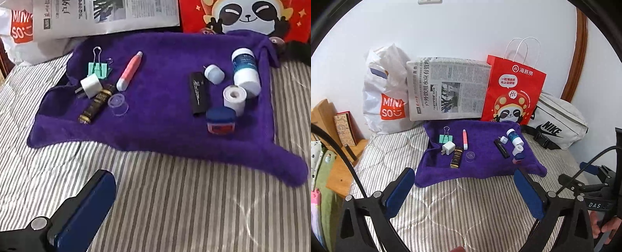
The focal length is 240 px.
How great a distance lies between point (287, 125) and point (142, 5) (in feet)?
0.992

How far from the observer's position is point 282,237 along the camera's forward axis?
206mm

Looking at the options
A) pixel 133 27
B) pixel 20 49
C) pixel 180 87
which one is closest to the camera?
pixel 180 87

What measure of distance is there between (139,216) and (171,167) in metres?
0.071

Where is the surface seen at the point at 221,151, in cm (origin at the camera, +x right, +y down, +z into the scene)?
(7.0, 2.8, 25.4)

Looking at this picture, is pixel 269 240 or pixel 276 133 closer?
pixel 269 240

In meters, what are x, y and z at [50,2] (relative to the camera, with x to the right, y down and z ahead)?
(-0.201, -0.207, 0.366)

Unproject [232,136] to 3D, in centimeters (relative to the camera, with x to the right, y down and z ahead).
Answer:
(9.4, 1.4, 28.8)

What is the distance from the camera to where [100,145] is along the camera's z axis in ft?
1.093

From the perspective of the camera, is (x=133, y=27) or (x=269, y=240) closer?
(x=269, y=240)

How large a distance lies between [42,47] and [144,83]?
0.256 meters

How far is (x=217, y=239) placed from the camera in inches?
8.89

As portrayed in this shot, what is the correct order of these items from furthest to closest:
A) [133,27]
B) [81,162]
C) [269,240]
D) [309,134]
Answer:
[133,27] > [81,162] > [309,134] > [269,240]

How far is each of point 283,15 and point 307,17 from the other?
41 millimetres

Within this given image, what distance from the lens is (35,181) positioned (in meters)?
0.321

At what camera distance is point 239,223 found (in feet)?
0.752

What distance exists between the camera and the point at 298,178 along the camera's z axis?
0.743ft

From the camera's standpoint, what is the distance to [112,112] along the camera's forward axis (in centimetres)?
35.3

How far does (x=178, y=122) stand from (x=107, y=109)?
113 mm

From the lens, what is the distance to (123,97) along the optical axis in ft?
1.138

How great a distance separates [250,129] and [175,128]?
95 millimetres

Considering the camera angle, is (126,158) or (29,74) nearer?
(126,158)

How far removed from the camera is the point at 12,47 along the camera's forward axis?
458mm
